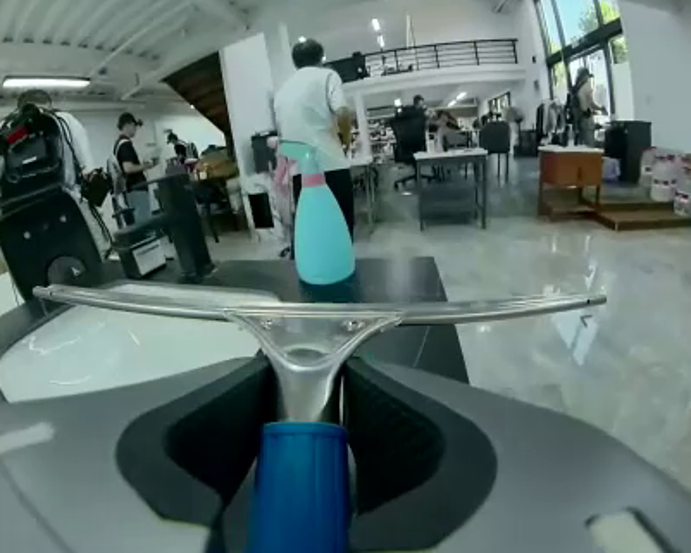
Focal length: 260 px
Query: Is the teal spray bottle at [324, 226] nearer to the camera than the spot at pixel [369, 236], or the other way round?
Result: the teal spray bottle at [324, 226]
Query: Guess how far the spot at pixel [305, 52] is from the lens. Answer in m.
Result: 1.185 m
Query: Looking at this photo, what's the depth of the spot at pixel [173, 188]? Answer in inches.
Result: 13.5 in
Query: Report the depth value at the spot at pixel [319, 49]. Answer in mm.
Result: 1203 mm
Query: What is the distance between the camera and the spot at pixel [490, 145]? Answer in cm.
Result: 281.5 cm
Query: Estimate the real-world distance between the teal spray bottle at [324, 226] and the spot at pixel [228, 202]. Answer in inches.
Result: 152.7 in
